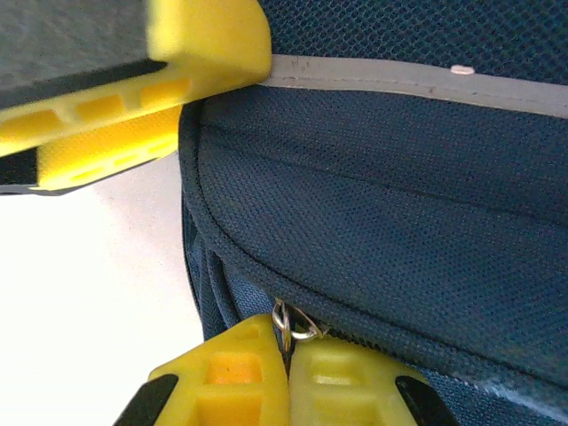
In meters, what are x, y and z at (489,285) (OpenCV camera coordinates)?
(0.041, 0.014, 0.067)

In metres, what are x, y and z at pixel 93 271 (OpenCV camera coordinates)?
(-0.128, 0.041, 0.235)

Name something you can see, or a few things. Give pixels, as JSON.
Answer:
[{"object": "metal zipper pull ring", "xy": [293, 322]}]

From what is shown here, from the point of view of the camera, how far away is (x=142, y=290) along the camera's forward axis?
22.2cm

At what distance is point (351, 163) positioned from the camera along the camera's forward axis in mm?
81

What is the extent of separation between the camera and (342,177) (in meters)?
0.083

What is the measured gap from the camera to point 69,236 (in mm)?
246

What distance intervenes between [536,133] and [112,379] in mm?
249

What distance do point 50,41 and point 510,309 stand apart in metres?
0.086

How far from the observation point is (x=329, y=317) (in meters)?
0.069

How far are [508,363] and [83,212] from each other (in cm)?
26.0

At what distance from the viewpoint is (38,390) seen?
233 millimetres

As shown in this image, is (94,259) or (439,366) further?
(94,259)

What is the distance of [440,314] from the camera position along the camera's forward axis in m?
0.065

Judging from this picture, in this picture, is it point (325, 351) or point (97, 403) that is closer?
point (325, 351)

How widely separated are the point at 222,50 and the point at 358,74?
3.5cm

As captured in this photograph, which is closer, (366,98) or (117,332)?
(366,98)

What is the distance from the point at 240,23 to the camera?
0.221ft
